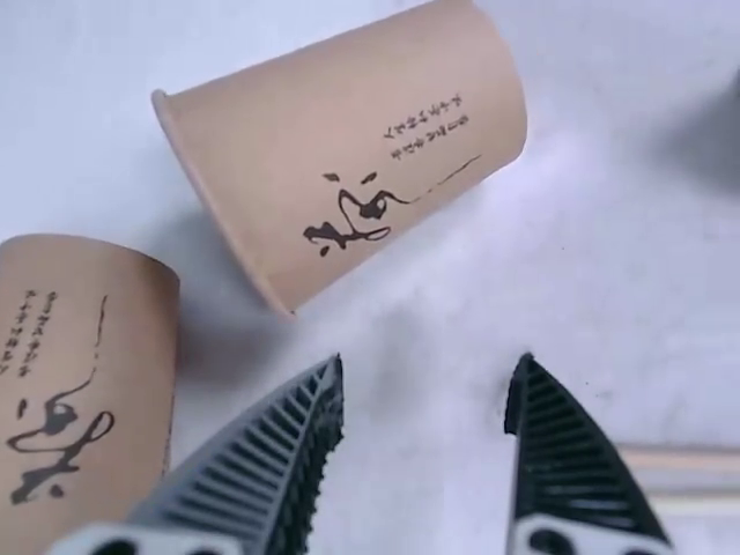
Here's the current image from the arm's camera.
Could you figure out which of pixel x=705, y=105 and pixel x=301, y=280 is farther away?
Pixel x=705, y=105.

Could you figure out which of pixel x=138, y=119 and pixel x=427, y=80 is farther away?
Pixel x=138, y=119.

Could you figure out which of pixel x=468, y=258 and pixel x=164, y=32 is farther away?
Pixel x=164, y=32.

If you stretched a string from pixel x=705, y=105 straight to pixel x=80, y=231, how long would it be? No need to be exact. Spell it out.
Twenty-three centimetres.

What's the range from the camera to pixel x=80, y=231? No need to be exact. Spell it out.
Twenty-one centimetres.

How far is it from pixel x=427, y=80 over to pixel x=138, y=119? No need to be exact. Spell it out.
Fourteen centimetres.

